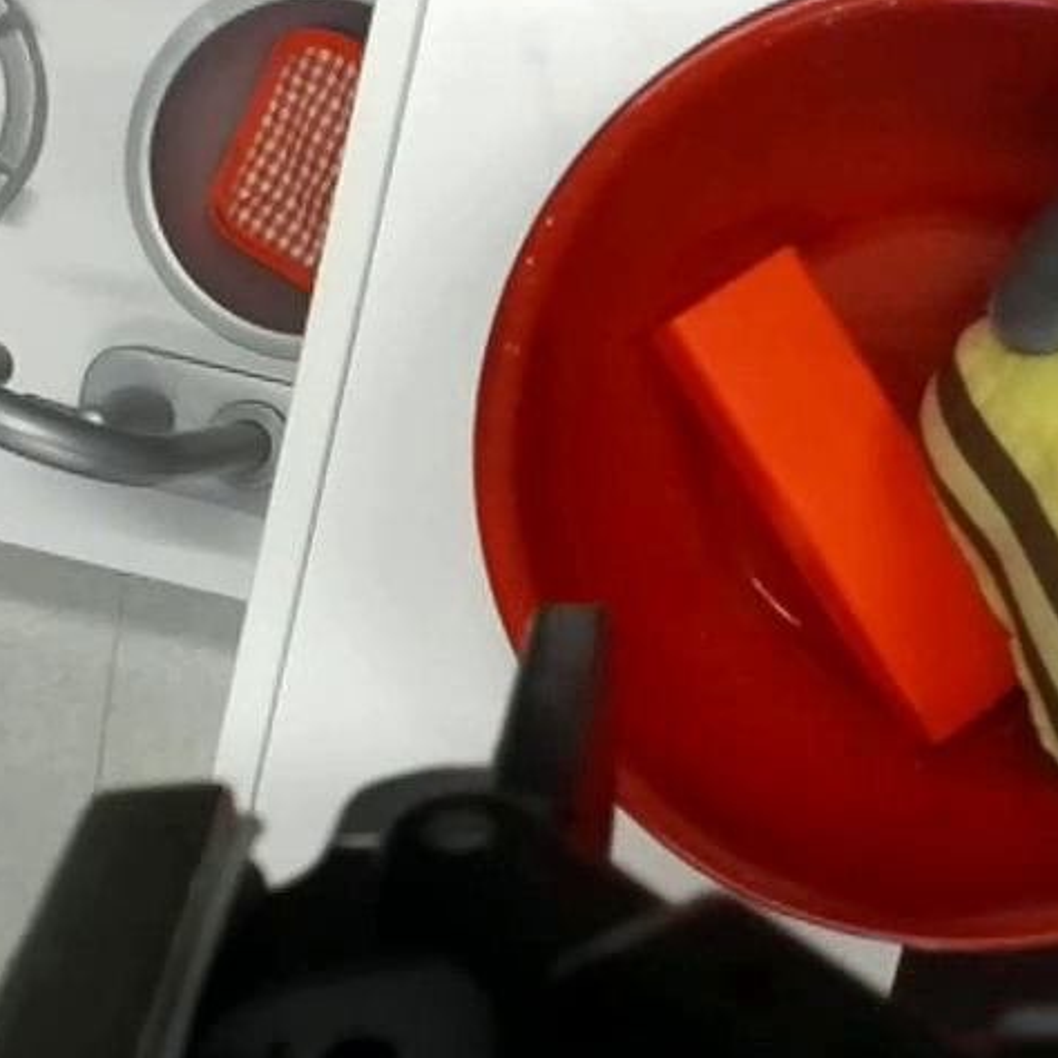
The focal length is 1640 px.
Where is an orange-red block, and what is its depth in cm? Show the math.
Position in the image: (835, 492)
Edge pixels: (721, 289), (983, 712)
Size in the image = sqrt((983 - 721)**2 + (712 - 289)**2) = 498 px
Physical size ~ 9.2 cm
Distance = focal length * physical size / size in the image = 1640 * 9.2 / 498 = 30.3 cm
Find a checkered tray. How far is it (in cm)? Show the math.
Position in the image: (293, 155)
Edge pixels: (255, 261), (308, 30)
Size in the image = sqrt((308 - 255)**2 + (261 - 30)**2) = 237 px
Physical size ~ 10.4 cm
Distance = focal length * physical size / size in the image = 1640 * 10.4 / 237 = 72.0 cm
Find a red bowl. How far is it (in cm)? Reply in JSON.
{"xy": [907, 210], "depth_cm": 31.2}
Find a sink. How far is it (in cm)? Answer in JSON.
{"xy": [193, 188], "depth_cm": 72.3}
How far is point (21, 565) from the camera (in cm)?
120.6
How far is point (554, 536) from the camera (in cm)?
28.6
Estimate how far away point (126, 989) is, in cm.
9.7
